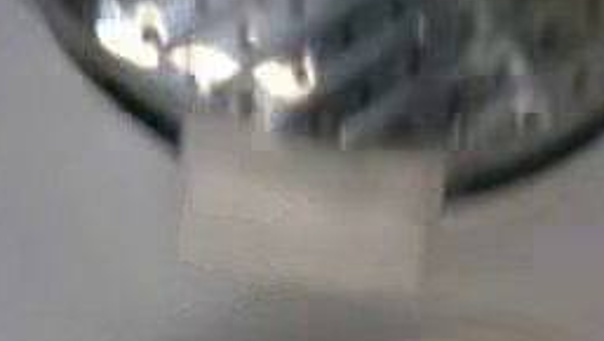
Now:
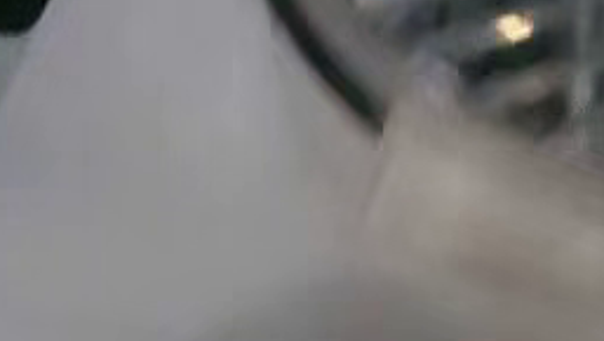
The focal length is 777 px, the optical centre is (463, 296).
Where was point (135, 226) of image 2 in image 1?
[50, 288]
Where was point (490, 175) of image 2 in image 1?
[286, 176]
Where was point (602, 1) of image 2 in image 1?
out of view
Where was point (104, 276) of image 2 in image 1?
out of view
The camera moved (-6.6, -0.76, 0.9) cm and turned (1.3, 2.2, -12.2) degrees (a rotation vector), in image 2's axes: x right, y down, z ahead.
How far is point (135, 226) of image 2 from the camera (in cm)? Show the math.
Same point in image 1: (50, 288)
Lens distortion: small
With the camera's turn undone = (50, 288) rotated by (-1.3, -2.2, 12.2) degrees = (21, 213)
Shift in x = 21 - 135 = -114 px
Pixels from centre = 21 - 463 = -442 px
Depth = (focal length * move right - pixels from centre * move ahead) / shift = (777 * (-6.6) - (-442) * 0.9) / (-114) = (-5128.2 - (-397.8)) / (-114) = -4730.4 / (-114) = 41.5 cm
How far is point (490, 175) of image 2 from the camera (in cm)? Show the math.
Same point in image 1: (286, 176)
Lens distortion: small
With the camera's turn undone = (286, 176) rotated by (-1.3, -2.2, 12.2) degrees = (283, 155)
Shift in x = 283 - 490 = -207 px
Pixels from centre = 283 - 463 = -180 px
Depth = (focal length * move right - pixels from centre * move ahead) / shift = (777 * (-6.6) - (-180) * 0.9) / (-207) = (-5128.2 - (-162)) / (-207) = -4966.2 / (-207) = 24.0 cm
